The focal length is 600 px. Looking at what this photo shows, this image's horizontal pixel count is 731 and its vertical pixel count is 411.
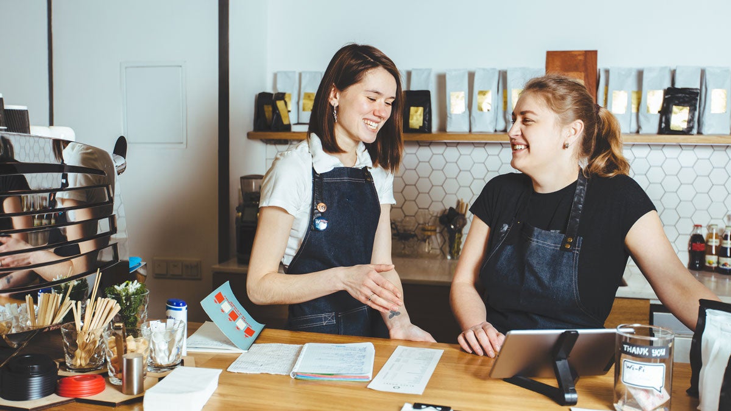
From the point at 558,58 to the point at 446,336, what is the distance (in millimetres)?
1548

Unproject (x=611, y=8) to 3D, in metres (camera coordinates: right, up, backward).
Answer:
(1.29, 1.03, -3.15)

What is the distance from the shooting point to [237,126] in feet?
11.2

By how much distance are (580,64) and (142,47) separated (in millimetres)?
2414

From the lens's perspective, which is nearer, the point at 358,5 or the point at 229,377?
the point at 229,377

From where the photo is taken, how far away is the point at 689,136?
2908 millimetres

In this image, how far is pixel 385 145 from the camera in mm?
2178

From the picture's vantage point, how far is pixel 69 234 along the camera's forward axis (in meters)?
1.29

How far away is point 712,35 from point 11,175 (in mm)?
3212

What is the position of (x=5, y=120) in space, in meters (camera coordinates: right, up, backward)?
(-0.87, 0.20, -1.45)

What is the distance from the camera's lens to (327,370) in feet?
4.66

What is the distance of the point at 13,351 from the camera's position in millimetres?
1312

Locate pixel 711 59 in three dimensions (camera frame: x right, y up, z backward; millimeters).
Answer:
(1765, 746, -3072)

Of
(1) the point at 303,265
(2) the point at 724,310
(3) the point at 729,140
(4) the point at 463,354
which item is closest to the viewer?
(2) the point at 724,310

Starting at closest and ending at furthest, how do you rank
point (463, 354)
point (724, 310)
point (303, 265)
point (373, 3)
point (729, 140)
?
point (724, 310)
point (463, 354)
point (303, 265)
point (729, 140)
point (373, 3)

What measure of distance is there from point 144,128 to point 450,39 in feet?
5.97

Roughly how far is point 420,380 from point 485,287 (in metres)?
0.71

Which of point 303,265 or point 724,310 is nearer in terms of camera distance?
point 724,310

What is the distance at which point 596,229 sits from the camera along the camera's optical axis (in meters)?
1.87

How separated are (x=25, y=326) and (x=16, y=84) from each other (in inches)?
108

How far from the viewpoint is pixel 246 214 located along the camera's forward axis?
323cm

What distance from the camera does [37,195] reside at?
1.23 meters

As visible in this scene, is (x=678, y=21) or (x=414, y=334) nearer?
(x=414, y=334)
